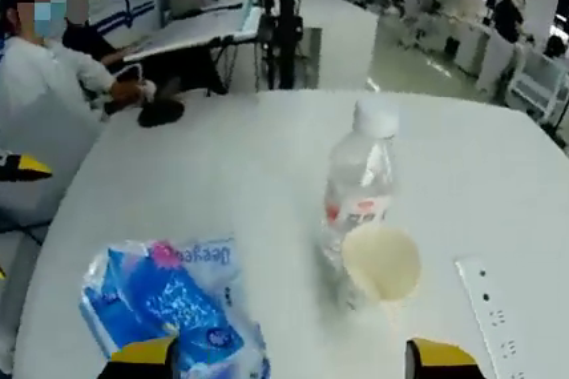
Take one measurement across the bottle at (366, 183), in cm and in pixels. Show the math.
Real size ≈ 5.3 cm
Endpoints: (328, 178), (393, 187)
Size in the image = √((393 - 328)² + (187 - 178)²) = 66 px
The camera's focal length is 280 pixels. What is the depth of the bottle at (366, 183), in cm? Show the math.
Distance = focal length · real size / size in the image = 280 · 5.3 / 66 = 22.5 cm
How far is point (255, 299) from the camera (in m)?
0.28
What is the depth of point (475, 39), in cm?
262.1
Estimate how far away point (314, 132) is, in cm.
46.6
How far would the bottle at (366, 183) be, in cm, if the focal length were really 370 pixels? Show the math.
Distance = focal length · real size / size in the image = 370 · 5.3 / 66 = 29.7 cm
